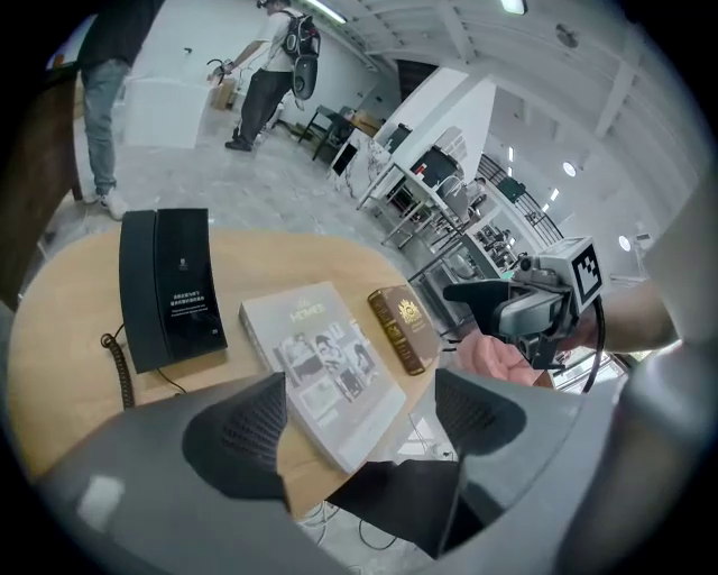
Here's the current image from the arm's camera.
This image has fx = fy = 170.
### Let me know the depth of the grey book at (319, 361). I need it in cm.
22.7 cm

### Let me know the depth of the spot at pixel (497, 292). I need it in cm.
19.7 cm

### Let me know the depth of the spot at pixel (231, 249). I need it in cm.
26.9 cm

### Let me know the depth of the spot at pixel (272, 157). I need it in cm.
155.5 cm

